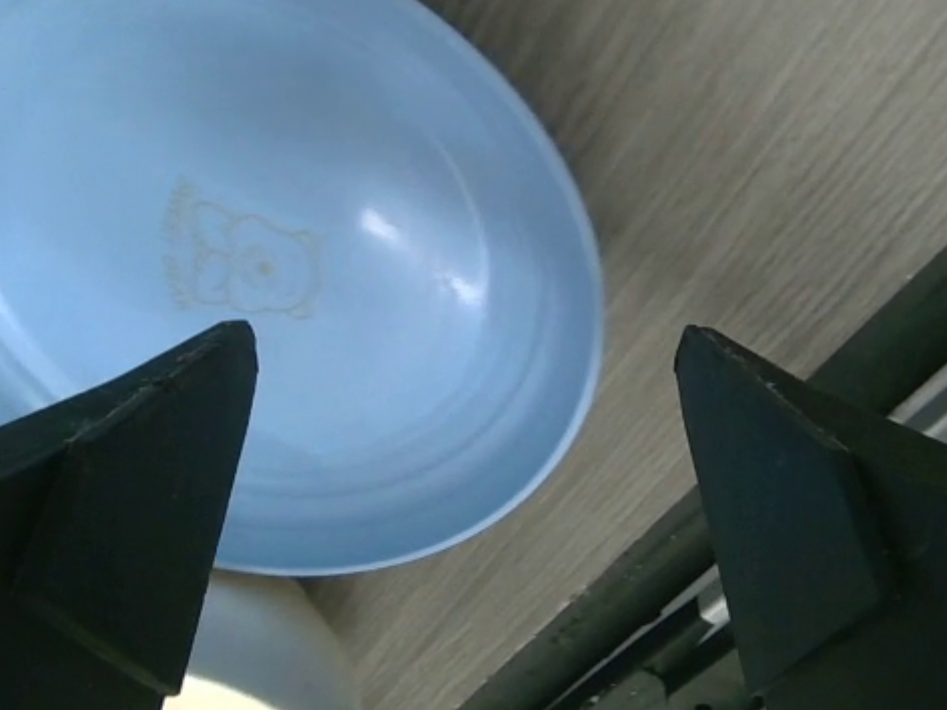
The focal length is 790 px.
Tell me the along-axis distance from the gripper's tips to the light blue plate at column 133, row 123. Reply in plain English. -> The gripper's remaining advance to be level with the light blue plate is 3.0 inches.
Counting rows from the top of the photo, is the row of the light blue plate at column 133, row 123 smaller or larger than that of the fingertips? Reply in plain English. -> The row number is smaller for the light blue plate at column 133, row 123.
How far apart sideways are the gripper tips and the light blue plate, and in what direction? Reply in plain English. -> I need to move sideways to line up with the light blue plate, and the move is 3.5 inches left.
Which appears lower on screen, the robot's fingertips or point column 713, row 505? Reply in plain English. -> In the shot, point column 713, row 505 appears lower than the robot's fingertips.
